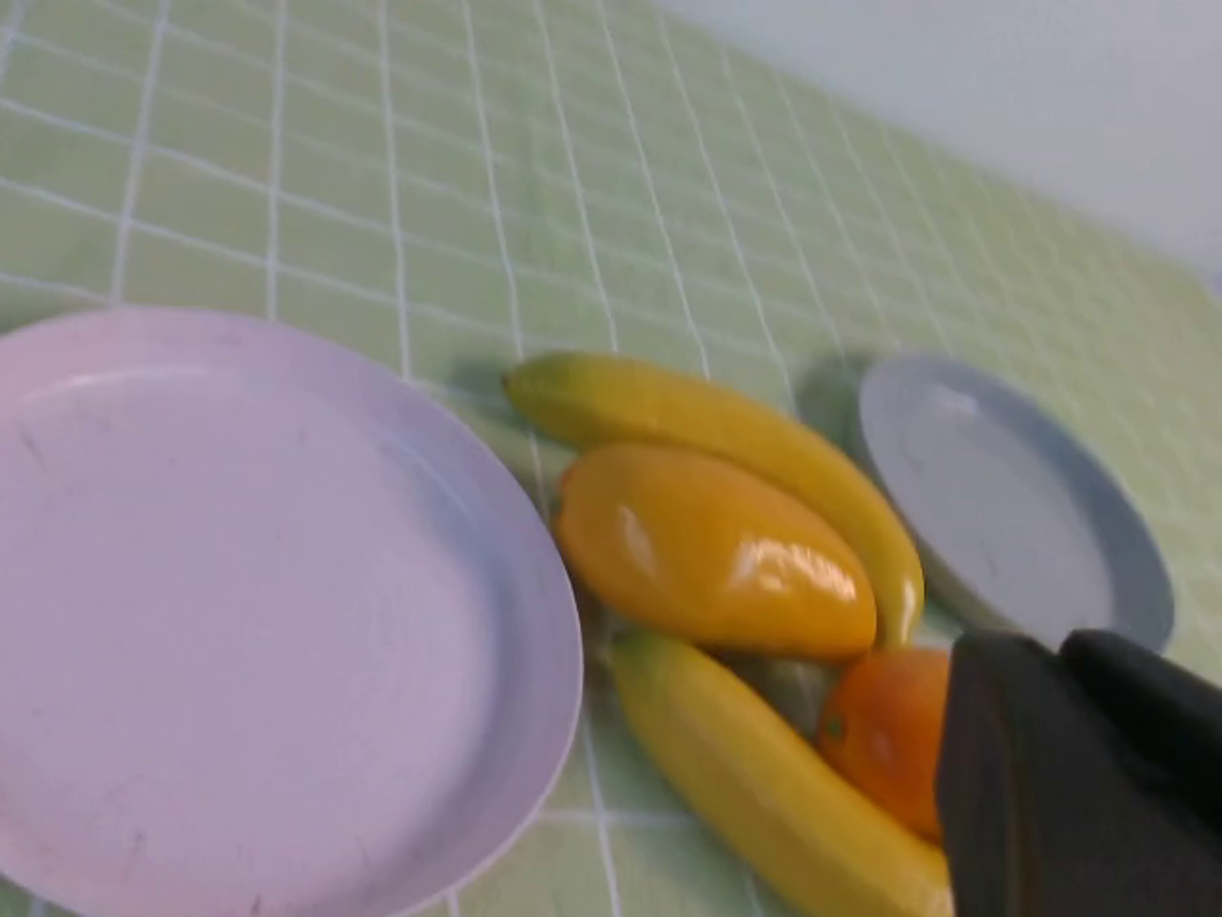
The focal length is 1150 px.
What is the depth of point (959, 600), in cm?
49.4
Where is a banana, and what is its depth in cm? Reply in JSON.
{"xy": [587, 400], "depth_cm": 40.0}
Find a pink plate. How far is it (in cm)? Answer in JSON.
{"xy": [291, 640], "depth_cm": 31.1}
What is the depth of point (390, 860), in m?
0.286
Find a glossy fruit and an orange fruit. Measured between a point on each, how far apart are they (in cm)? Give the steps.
Glossy fruit: at (707, 554), depth: about 34.6 cm
Orange fruit: at (884, 711), depth: about 35.1 cm
Gap in the image plane: about 7.2 cm
Depth gap = 35.1 - 34.6 = 0.5 cm
Total distance = sqrt(gap in the image plane^2 + depth gap^2) = sqrt(7.2^2 + 0.5^2) = 7.2 cm
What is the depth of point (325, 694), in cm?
30.7
